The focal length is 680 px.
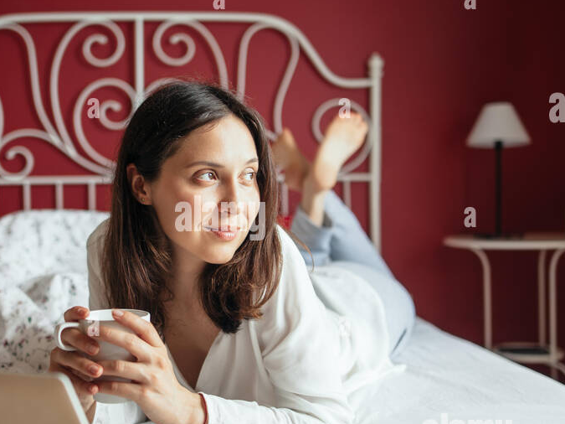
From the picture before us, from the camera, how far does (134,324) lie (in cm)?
75

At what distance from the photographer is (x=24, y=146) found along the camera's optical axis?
2.52 meters

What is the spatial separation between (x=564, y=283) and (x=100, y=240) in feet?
7.33

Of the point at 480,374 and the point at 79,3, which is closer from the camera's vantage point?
the point at 480,374

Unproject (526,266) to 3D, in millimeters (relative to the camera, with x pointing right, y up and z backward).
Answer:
(971, -224, -2799)

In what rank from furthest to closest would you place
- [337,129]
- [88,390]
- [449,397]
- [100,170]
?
[100,170] > [337,129] > [449,397] > [88,390]

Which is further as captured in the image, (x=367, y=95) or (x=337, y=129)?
(x=367, y=95)

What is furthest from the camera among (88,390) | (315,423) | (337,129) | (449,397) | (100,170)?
(100,170)

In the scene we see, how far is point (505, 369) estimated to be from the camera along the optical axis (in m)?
1.42

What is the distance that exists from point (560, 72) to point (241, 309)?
2280 mm

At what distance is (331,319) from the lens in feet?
4.37

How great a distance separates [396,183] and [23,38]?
154 cm

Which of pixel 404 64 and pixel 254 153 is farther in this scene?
pixel 404 64

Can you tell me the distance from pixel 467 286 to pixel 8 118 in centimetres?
191

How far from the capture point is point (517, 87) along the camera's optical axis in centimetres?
280

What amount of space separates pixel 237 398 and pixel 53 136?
1748 mm

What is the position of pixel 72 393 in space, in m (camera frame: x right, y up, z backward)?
(-0.17, -0.15, -0.52)

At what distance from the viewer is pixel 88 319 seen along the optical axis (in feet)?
2.41

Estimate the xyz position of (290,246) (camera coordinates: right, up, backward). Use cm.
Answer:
(1, -6, -106)

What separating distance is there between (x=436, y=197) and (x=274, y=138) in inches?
27.7

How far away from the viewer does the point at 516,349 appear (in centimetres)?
249

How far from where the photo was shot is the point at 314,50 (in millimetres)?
2678

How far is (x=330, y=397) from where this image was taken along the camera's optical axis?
3.14 feet
